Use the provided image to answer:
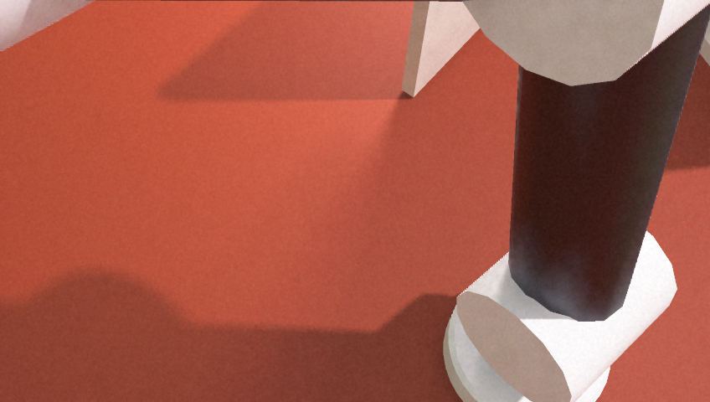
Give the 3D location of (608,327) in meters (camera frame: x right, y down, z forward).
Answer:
(0.144, 0.072, 0.405)

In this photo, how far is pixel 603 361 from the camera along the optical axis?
1.347ft

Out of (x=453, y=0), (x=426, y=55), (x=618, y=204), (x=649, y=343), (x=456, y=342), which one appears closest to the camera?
(x=453, y=0)

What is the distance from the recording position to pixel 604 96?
0.891ft

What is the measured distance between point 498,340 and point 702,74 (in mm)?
415

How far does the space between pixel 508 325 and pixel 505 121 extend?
0.291m

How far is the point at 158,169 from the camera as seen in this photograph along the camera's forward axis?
624mm

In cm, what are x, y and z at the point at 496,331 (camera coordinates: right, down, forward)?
(8.6, 7.9, 43.2)

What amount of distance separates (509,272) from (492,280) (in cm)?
1.1

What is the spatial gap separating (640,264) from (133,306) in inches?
14.78

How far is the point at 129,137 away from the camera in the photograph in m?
0.639

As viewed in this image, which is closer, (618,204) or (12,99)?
(618,204)

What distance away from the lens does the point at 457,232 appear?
604mm

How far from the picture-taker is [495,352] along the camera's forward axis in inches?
17.83

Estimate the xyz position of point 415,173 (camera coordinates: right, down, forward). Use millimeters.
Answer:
(54, -24, 630)

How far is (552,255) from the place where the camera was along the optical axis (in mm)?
360

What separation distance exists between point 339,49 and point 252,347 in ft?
1.000

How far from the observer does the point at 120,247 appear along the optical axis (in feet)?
1.928

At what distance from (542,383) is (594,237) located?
12.5cm

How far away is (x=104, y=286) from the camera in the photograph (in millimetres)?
571

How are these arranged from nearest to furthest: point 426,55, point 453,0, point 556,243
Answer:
point 453,0 < point 556,243 < point 426,55

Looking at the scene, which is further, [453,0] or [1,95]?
[1,95]

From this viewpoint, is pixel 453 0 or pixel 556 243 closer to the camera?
pixel 453 0
